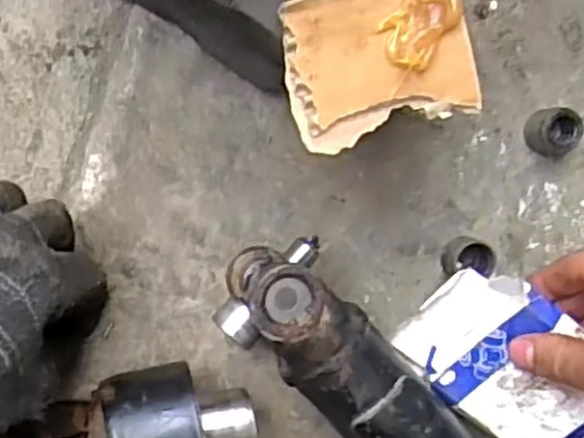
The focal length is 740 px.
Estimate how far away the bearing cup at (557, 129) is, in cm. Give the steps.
Endpoints: (522, 131), (583, 131)
True size ≈ 3.3 cm
Size in pixels = 583 - 522 = 61 px
Distance from the camera = focal length * true size / size in pixels = 740 * 3.3 / 61 = 40.0 cm
